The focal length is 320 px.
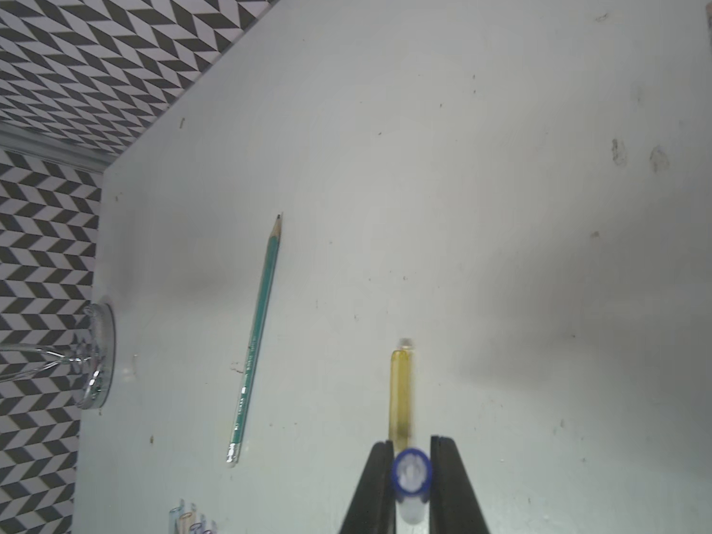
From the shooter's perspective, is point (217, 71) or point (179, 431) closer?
point (179, 431)

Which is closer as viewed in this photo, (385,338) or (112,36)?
(385,338)

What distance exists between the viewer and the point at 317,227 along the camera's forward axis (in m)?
0.23

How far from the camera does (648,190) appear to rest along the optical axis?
10.5 cm

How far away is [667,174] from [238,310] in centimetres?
28.4

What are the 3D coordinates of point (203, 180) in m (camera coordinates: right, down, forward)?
(-0.160, -0.085, 0.367)

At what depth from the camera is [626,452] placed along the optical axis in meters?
0.10

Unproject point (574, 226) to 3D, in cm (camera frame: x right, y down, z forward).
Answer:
(8.8, -1.5, 11.9)

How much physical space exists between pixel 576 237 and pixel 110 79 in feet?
1.76

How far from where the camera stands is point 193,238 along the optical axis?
363 millimetres

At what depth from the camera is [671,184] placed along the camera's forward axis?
3.95 inches

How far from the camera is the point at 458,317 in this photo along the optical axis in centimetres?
14.7

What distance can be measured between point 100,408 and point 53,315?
19.8 cm

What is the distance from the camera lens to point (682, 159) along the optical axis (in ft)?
0.33

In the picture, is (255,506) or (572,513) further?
(255,506)

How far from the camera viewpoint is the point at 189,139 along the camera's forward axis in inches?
16.19

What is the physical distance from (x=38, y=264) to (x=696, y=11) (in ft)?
2.64

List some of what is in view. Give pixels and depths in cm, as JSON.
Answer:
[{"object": "green pencil", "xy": [254, 340], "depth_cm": 25.5}]
